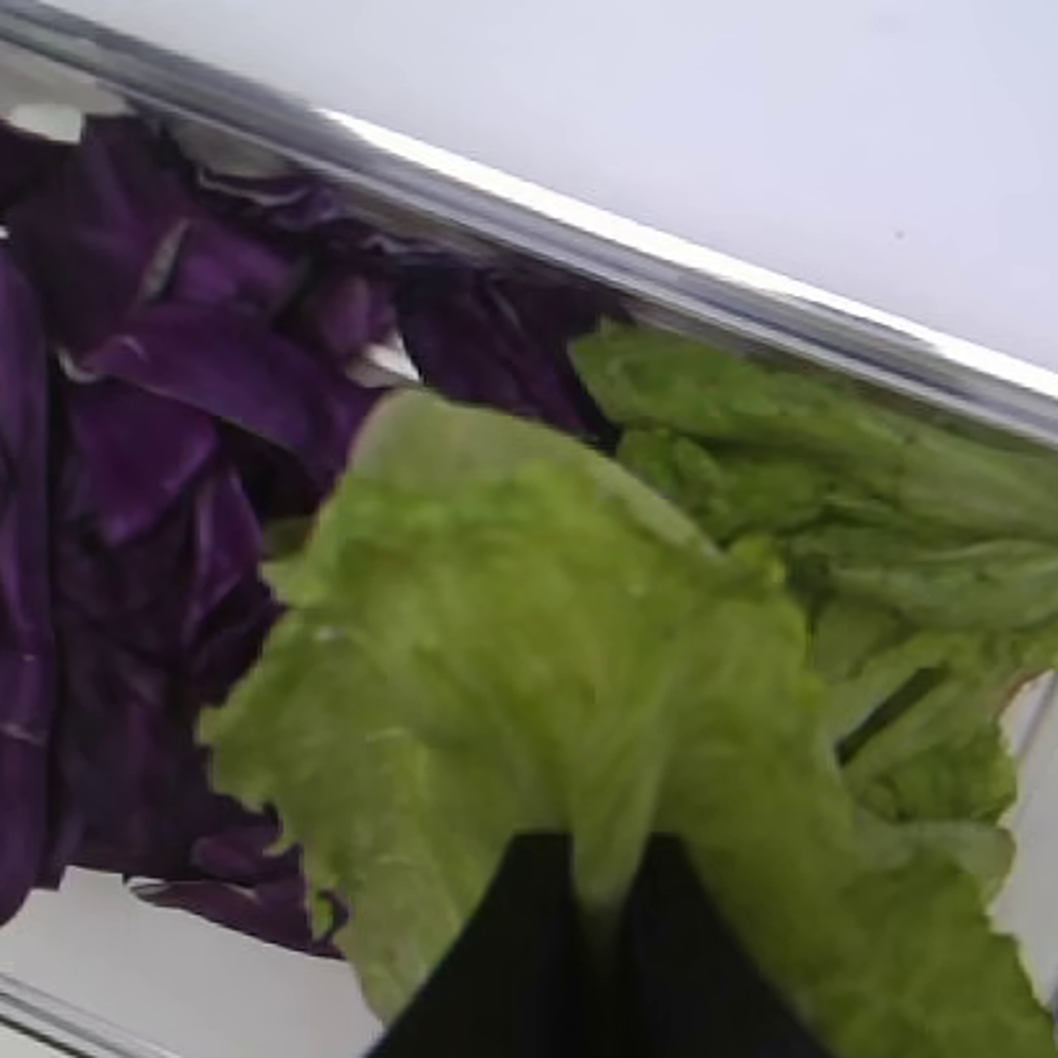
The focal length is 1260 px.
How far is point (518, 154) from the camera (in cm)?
20.0
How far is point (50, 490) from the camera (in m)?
0.185
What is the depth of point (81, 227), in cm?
18.6
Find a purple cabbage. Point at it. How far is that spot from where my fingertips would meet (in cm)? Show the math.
Where the fingertips would meet: pixel (600, 935), depth ≈ 11.9 cm
Purple cabbage: pixel (159, 323), depth ≈ 18.4 cm
Forward = object depth - fingertip depth = 18.4 - 11.9 = 6.5 cm
Right of the fingertips ≈ -6.4 cm
Down from the fingertips ≈ -7.1 cm
Straight-line distance = √(forward² + right² + down²) = √(6.5² + (-6.4)² + (-7.1)²) = 11.6 cm
